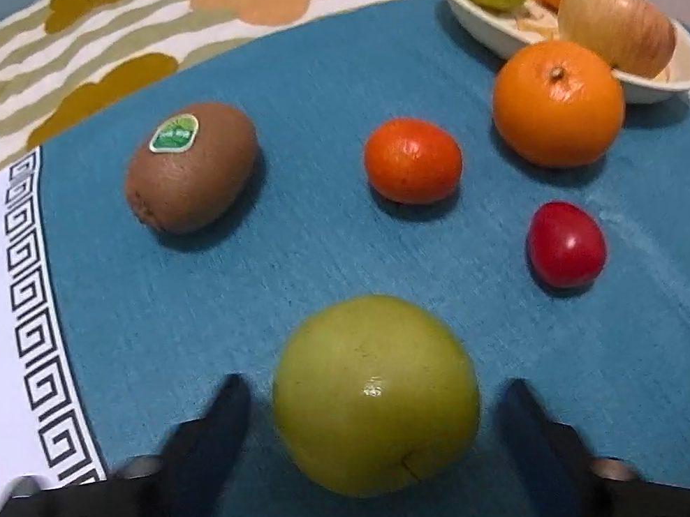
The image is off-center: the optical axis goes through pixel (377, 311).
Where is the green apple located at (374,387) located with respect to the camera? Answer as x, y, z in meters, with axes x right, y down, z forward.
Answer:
[-0.001, 0.025, 0.092]
